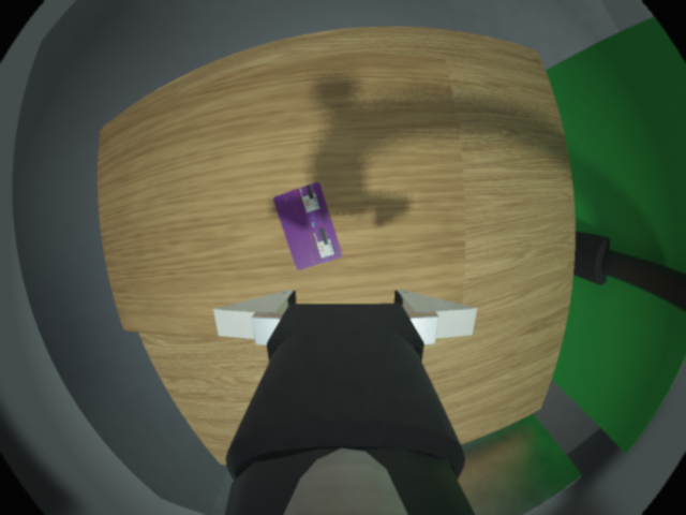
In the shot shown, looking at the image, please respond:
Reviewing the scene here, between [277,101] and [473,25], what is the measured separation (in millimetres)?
1755

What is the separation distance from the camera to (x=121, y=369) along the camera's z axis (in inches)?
54.52

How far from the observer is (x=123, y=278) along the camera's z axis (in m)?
0.271

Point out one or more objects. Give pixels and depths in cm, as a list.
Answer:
- card [308, 225]: 26.1 cm

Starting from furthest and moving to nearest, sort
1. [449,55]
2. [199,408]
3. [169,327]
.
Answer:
[199,408] → [169,327] → [449,55]

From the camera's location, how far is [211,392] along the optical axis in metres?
0.312

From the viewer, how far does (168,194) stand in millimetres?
250

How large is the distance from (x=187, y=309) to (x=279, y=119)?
0.880ft

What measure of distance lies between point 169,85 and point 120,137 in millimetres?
112

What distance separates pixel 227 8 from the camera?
863 mm

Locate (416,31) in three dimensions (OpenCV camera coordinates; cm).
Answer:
(9.6, -29.4, 21.2)

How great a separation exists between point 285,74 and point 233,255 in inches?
8.83

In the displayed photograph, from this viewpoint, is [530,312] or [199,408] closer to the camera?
[530,312]

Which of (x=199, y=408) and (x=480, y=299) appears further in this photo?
(x=199, y=408)

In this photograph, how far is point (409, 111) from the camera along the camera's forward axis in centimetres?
23.6

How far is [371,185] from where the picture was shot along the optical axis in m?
0.254

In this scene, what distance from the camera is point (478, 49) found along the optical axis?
0.215 m

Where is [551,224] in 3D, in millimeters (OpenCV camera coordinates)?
(305, -48, 265)
